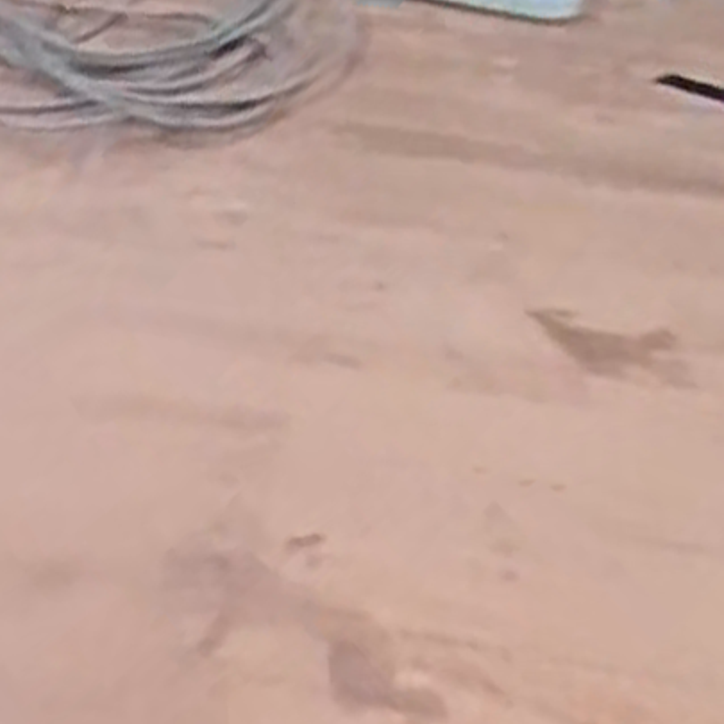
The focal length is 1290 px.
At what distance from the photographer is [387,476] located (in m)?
0.746

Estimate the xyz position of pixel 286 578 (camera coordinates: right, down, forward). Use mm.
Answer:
(-41, 118, 700)

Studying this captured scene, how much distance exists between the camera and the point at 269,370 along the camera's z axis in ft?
2.629

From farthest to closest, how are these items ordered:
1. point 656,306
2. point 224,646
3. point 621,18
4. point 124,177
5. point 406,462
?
point 621,18, point 124,177, point 656,306, point 406,462, point 224,646

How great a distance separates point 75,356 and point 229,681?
269mm

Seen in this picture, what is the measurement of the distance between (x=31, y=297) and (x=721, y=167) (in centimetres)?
50.2

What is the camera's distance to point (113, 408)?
0.792 metres

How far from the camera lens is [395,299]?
860 mm

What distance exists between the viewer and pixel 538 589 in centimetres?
69.9

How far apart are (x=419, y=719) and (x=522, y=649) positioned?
0.070 metres

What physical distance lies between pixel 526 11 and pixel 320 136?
0.761ft

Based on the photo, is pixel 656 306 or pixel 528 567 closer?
pixel 528 567

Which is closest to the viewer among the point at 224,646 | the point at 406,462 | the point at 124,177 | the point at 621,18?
the point at 224,646

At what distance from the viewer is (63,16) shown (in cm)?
105.9

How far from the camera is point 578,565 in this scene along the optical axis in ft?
2.330

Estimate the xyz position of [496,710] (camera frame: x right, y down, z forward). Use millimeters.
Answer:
(69, 178, 653)

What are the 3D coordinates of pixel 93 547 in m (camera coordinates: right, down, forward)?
(-0.150, 0.104, 0.713)

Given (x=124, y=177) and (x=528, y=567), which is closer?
(x=528, y=567)

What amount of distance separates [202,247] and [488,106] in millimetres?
261

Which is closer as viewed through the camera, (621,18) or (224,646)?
(224,646)

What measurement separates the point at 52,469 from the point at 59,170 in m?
0.308

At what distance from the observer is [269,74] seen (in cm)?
102.8

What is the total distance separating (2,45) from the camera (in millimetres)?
1038
